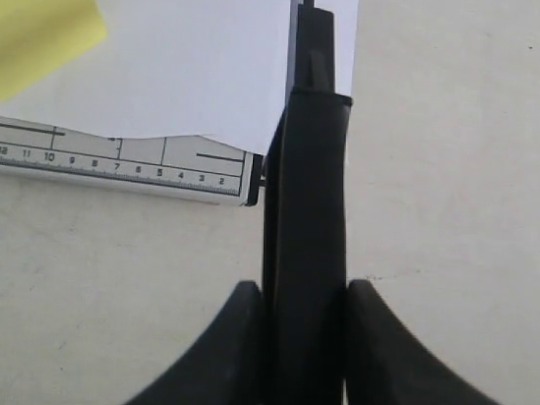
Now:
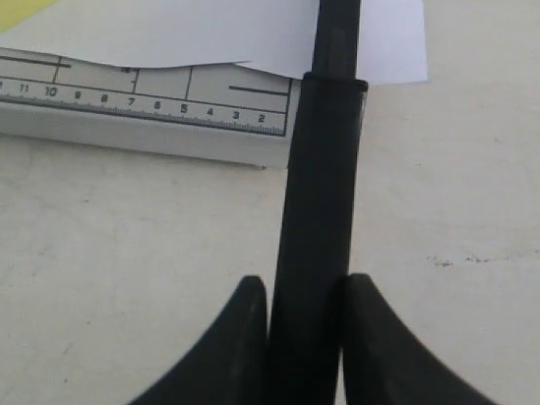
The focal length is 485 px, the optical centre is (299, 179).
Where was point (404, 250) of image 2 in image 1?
hidden
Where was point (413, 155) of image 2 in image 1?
hidden
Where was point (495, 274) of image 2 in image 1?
hidden
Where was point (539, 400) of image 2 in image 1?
hidden
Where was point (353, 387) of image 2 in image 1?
on the gripper
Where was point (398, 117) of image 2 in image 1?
hidden
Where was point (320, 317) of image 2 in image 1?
on the gripper
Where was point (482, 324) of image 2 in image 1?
hidden
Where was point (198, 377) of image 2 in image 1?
on the gripper
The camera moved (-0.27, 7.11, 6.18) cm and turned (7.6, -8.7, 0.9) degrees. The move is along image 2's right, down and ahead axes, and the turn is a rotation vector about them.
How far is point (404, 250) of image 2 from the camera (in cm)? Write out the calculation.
In image 1: hidden, so can't triangulate
Estimated depth: about 21.2 cm
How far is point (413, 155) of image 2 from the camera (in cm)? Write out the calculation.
In image 1: hidden, so can't triangulate
Estimated depth: about 22.3 cm
